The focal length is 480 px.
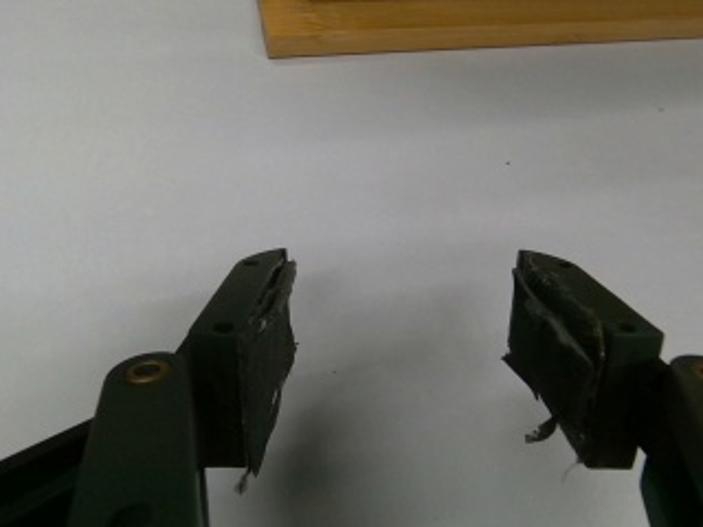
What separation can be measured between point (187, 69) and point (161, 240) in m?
0.079

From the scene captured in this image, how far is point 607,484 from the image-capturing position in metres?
0.122

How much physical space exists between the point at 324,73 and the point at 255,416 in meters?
0.154

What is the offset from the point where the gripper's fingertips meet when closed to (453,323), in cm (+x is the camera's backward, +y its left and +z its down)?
(-2.8, -1.8, 1.0)

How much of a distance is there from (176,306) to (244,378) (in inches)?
2.87

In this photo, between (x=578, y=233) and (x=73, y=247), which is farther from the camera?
(x=578, y=233)

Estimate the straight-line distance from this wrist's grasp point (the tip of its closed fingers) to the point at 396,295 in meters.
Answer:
0.031

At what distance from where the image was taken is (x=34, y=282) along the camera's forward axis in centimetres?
13.5

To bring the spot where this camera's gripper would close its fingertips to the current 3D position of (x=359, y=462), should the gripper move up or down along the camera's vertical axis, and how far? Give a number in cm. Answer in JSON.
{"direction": "down", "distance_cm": 4.2}

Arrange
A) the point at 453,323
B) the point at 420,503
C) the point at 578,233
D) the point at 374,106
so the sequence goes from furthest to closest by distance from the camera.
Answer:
the point at 374,106 > the point at 578,233 > the point at 453,323 > the point at 420,503

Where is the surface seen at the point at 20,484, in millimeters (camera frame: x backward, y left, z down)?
(-61, 42, 28)

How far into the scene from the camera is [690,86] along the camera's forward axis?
21.5 centimetres

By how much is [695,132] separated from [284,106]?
0.173 m

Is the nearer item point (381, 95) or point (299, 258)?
point (299, 258)

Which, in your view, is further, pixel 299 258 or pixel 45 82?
pixel 45 82

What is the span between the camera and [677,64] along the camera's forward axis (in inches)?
8.76

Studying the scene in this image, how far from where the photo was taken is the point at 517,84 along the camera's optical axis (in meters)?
0.201

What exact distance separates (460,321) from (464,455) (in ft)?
0.125

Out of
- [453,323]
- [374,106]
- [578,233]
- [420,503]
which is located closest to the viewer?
[420,503]

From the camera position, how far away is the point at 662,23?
22.6cm

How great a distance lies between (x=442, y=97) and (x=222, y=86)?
86 millimetres

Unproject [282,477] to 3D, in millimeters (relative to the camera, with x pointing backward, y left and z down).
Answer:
(-116, 17, 52)

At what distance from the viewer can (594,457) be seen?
7.6 cm

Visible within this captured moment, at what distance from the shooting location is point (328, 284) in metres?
0.144

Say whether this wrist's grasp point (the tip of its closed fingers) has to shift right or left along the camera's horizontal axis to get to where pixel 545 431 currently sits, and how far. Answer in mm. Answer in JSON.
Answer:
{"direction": "right", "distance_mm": 40}

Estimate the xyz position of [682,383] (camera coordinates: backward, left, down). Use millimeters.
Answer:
(-64, -46, 17)

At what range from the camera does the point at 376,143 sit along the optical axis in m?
0.175
